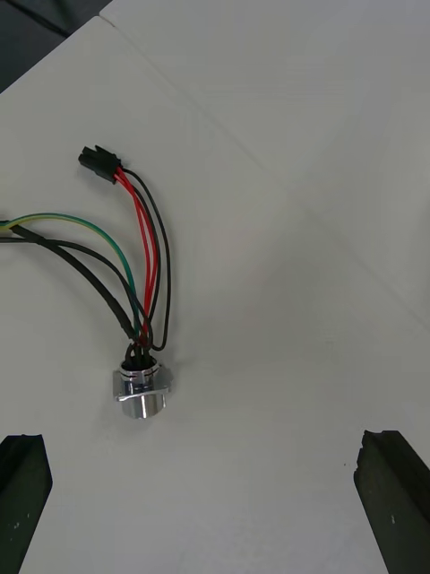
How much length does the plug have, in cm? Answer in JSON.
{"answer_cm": 2.6}

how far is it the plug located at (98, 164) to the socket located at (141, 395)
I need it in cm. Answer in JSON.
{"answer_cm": 14.3}

